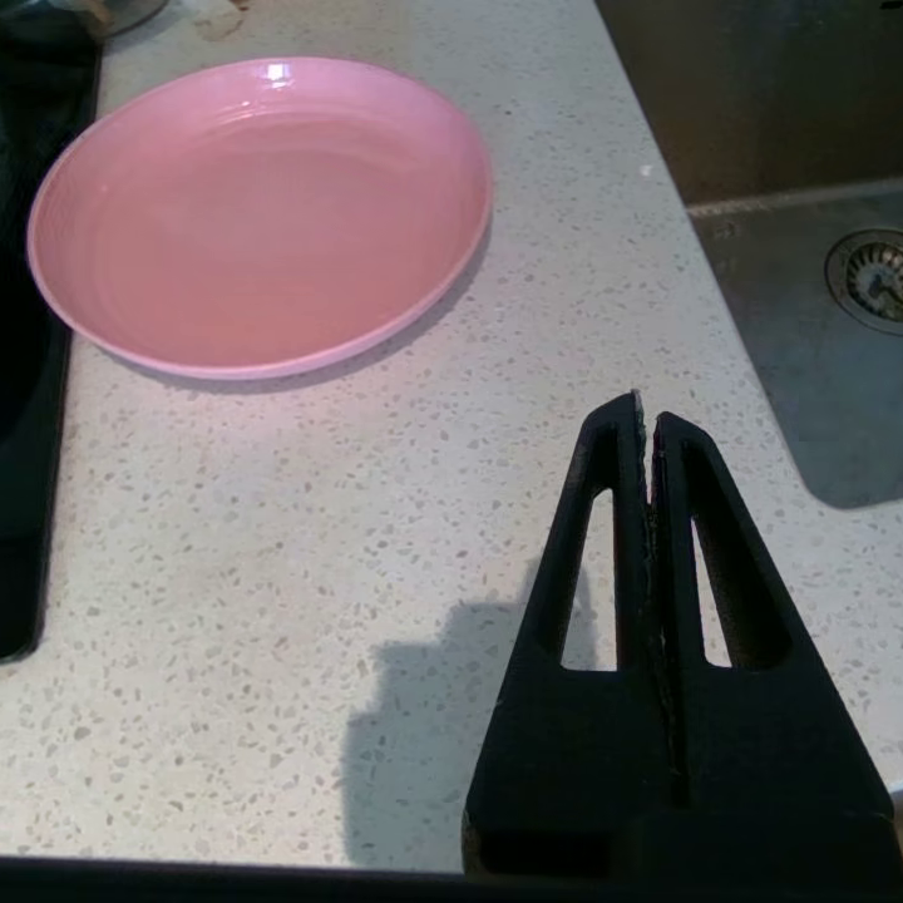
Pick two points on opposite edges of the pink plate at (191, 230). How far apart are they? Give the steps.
Actual size ≈ 19.0 cm
Edge pixels: (31, 259), (490, 178)
Apparent size = √((490 - 31)² + (259 - 178)²) = 466 px
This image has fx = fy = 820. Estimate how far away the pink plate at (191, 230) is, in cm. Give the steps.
Depth = focal length · actual size / apparent size = 820 · 19.0 / 466 = 33.4 cm
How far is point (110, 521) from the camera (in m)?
0.289
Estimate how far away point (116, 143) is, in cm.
37.9
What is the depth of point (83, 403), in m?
0.314
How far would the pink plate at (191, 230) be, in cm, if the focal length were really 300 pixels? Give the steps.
Depth = focal length · actual size / apparent size = 300 · 19.0 / 466 = 12.2 cm
